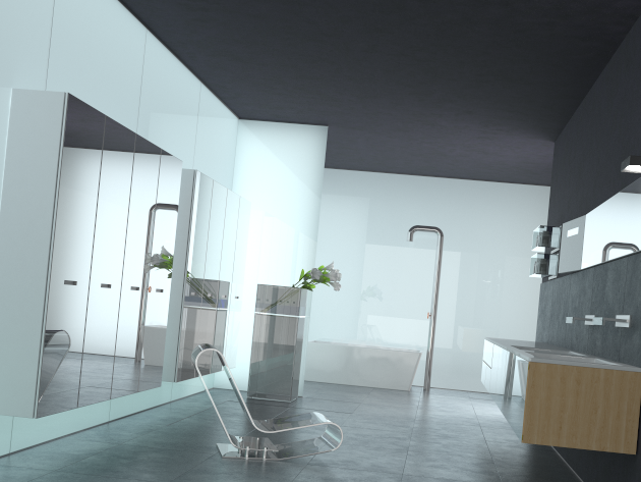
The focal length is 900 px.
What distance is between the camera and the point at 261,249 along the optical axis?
12.6m

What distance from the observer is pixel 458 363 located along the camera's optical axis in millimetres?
15914

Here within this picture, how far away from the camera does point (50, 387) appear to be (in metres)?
6.32

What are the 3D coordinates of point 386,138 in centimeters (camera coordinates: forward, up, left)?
(1316, 148, -96)

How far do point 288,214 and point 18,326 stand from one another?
6688 millimetres

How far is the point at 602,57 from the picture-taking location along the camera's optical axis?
824cm

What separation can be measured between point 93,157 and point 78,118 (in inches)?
15.2

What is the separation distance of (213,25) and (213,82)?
2244mm

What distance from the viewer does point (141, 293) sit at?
8.08 m

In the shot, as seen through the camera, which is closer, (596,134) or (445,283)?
(596,134)

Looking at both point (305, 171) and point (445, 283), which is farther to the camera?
point (445, 283)

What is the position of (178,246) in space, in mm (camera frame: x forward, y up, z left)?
(9465, -58, 1467)

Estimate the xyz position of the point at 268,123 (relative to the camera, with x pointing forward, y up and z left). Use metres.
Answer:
(12.77, 1.62, 0.72)

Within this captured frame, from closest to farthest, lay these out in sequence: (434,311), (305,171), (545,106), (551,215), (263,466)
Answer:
(263,466) < (545,106) < (551,215) < (305,171) < (434,311)

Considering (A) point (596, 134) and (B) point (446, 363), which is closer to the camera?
(A) point (596, 134)

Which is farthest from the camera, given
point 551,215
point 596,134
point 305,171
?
point 305,171

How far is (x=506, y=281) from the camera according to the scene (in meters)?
15.9

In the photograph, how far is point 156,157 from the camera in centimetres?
820

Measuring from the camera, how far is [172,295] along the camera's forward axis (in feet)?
30.9

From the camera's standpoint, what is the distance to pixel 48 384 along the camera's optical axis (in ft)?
20.6

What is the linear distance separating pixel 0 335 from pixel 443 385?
10.8 meters

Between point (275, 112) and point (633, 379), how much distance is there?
749 cm

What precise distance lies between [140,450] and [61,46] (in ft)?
10.5
